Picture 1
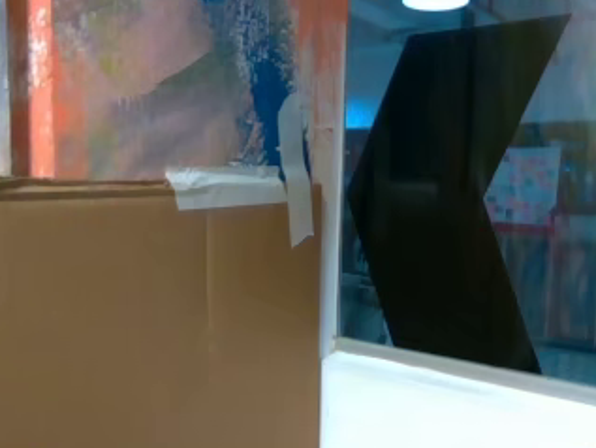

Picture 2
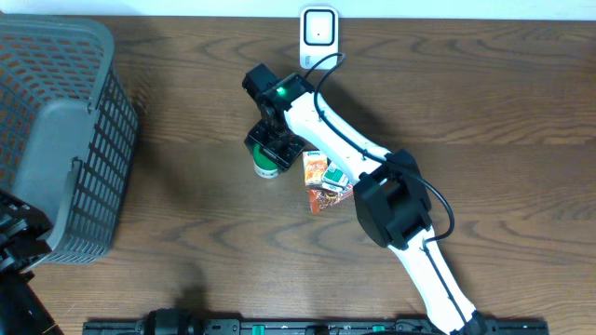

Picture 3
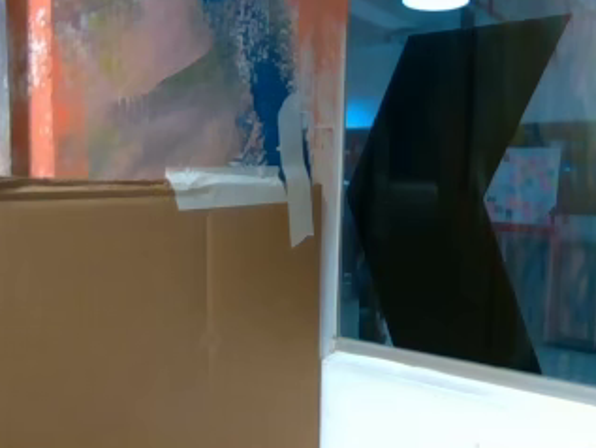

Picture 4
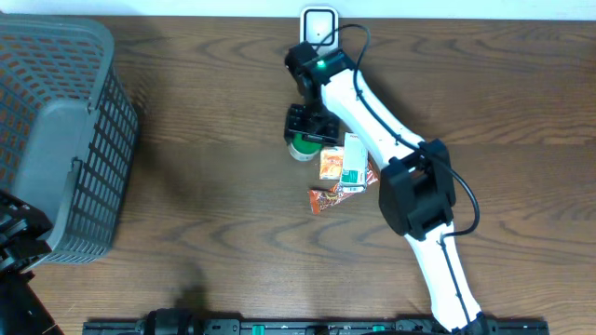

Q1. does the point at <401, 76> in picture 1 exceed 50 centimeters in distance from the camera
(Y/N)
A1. Y

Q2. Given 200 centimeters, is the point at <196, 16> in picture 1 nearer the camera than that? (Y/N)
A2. Y

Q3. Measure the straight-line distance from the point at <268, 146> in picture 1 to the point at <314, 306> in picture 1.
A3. Best guess: 24.0 centimeters.

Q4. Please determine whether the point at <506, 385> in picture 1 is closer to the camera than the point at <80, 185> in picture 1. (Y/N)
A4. N

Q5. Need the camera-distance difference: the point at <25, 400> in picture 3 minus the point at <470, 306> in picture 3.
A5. Around -26.2 centimeters, I think.

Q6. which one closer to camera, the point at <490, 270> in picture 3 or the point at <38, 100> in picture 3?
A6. Looks like the point at <38, 100> in picture 3.

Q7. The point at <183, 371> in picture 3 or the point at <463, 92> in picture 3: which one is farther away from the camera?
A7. The point at <463, 92> in picture 3 is deeper.

